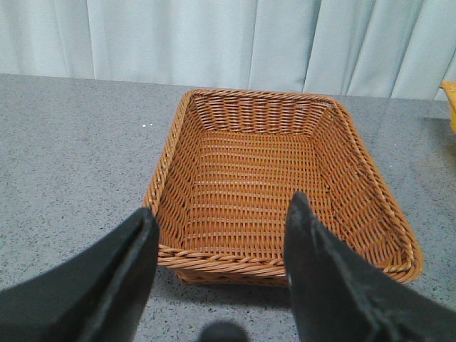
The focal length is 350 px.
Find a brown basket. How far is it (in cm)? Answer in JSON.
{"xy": [243, 149], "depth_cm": 51.3}
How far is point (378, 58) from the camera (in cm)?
70.1
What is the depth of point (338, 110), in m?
0.505
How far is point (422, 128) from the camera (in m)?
0.628
